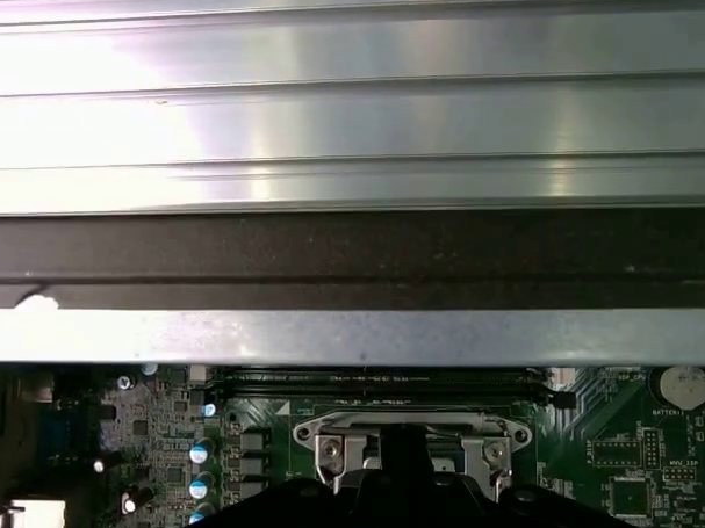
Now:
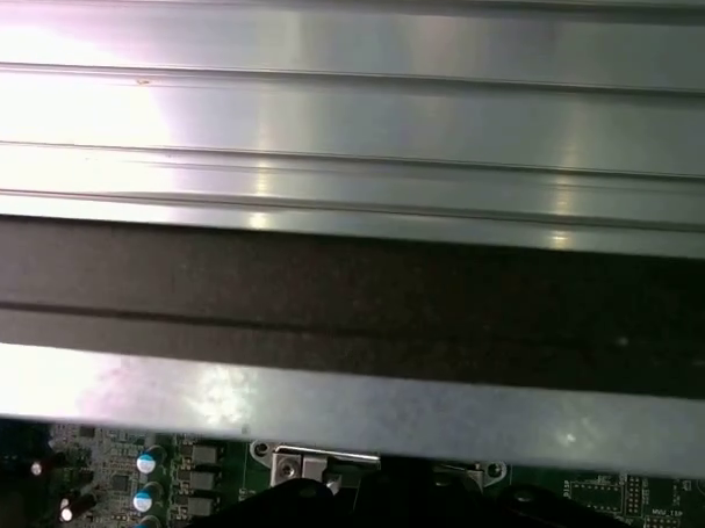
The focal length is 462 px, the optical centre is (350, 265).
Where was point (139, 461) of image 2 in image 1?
[192, 452]
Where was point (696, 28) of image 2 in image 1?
[675, 13]
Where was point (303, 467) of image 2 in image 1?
[345, 446]
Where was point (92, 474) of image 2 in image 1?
[148, 468]
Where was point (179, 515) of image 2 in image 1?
[232, 501]
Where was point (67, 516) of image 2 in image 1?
[131, 507]
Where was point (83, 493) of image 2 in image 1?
[140, 487]
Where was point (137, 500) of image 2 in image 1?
[193, 489]
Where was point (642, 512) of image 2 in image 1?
[660, 464]
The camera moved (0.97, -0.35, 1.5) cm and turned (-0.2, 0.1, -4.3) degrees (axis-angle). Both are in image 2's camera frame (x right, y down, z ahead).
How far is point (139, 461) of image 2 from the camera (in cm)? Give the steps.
Match in image 1: (192, 452)
Lens distortion: small
Corrected for the turn = (192, 452) rotated by (0.2, -0.1, 4.3) degrees = (178, 438)
Disparity in x = 178 − 139 = 39 px
Pixels from centre = 178 − 350 = -172 px
Depth = (focal length × move right − pixels from centre × move ahead) / disparity = (462 × 0.97 − (-172) × 1.5) / 39 = (448.14 − (-258)) / 39 = 706.14 / 39 = 18.1 cm
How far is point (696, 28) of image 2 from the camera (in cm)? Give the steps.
Match in image 1: (675, 13)
Lens distortion: small
Corrected for the turn = (675, 13) rotated by (0.2, -0.1, 4.3) degrees = (692, 36)
Disparity in y = 36 − 28 = 8 px, too small to triangulate
Depth by eye ≈ 20.2 cm
